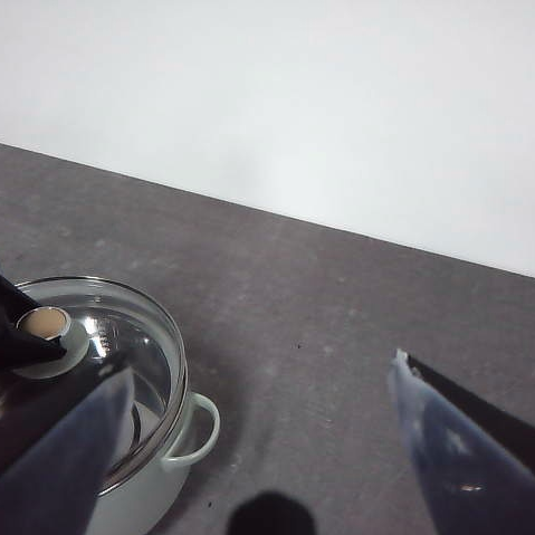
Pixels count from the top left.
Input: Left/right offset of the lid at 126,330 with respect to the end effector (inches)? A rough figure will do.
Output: Left 6 in.
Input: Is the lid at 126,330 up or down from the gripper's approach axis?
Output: Down.
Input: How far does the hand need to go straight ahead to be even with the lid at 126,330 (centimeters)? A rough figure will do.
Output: 36 cm.
